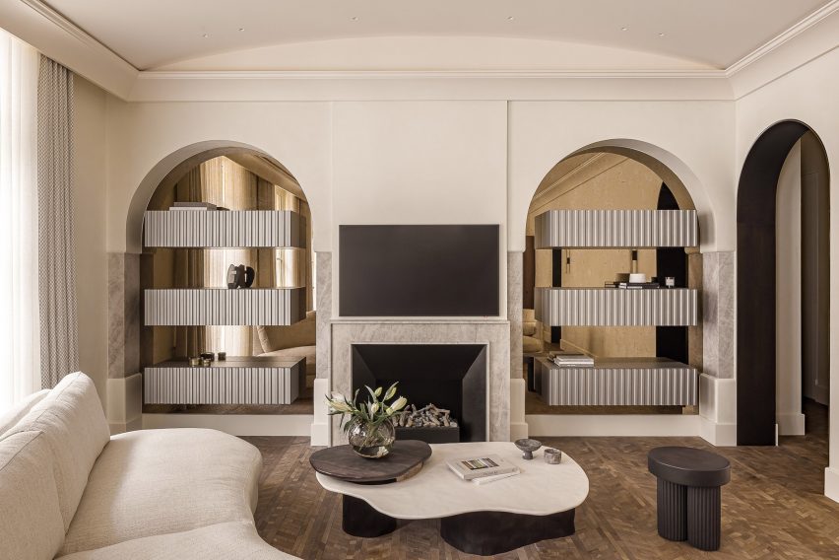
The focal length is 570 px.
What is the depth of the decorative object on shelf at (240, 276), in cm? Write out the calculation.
Edge pixels: (226, 276), (255, 276)
Physical span ≈ 23.6 cm
Span in the image = 255 - 226 = 29 px
Depth = focal length * physical span / span in the image = 570 * 23.6 / 29 = 463.9 cm
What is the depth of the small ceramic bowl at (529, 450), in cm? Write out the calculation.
Edge pixels: (515, 445), (541, 445)
Physical span ≈ 14.5 cm
Span in the image = 541 - 515 = 26 px
Depth = focal length * physical span / span in the image = 570 * 14.5 / 26 = 317.9 cm
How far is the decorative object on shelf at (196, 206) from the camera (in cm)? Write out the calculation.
Edge pixels: (170, 206), (217, 206)
Physical span ≈ 38.3 cm
Span in the image = 217 - 170 = 47 px
Depth = focal length * physical span / span in the image = 570 * 38.3 / 47 = 464.5 cm
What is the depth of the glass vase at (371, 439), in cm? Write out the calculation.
Edge pixels: (347, 438), (395, 438)
Physical span ≈ 24.4 cm
Span in the image = 395 - 347 = 48 px
Depth = focal length * physical span / span in the image = 570 * 24.4 / 48 = 289.8 cm
